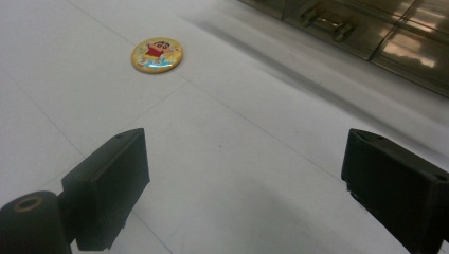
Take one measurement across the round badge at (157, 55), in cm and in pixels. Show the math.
Actual size ≈ 4.3 cm
Edge pixels: (131, 55), (182, 55)
Size in the image = 182 − 131 = 51 px
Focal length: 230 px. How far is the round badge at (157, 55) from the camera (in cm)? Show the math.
Depth = focal length × actual size / size in the image = 230 × 4.3 / 51 = 19.4 cm
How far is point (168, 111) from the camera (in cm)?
16.7
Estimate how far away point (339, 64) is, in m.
0.21
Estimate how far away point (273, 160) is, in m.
0.15
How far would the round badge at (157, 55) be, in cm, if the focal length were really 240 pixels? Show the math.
Depth = focal length × actual size / size in the image = 240 × 4.3 / 51 = 20.2 cm
